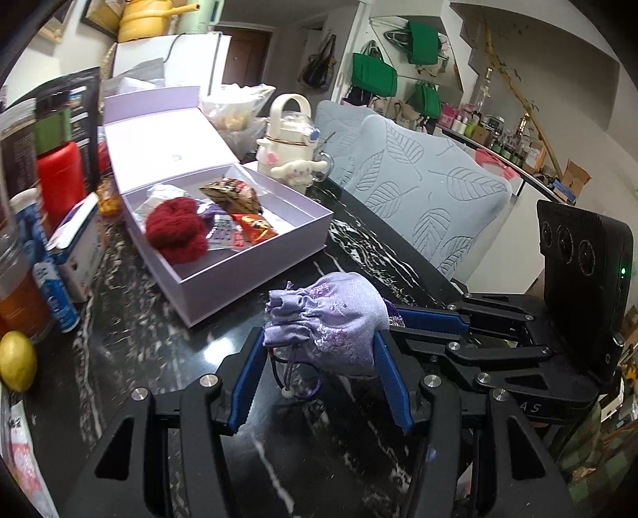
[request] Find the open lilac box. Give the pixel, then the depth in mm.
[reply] column 279, row 255, 275 millimetres
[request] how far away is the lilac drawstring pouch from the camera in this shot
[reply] 108 millimetres
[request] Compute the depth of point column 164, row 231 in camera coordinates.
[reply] 187 millimetres
